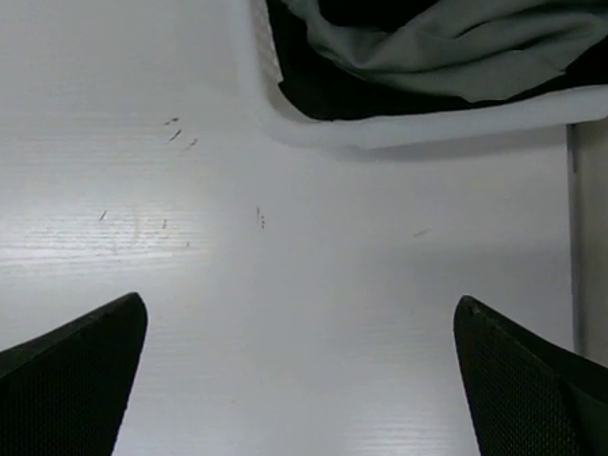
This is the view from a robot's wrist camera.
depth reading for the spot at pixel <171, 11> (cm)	40.0
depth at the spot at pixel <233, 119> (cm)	39.8
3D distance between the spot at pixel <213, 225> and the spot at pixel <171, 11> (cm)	16.3
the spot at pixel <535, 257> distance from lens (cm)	39.1
